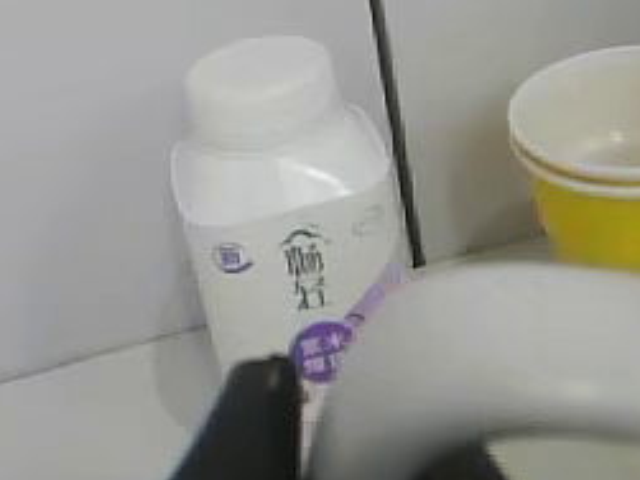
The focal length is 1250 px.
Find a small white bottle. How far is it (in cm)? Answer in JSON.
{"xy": [284, 174], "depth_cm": 32.1}
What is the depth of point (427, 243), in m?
0.447
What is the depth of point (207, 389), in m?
0.406
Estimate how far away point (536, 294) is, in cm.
10.1
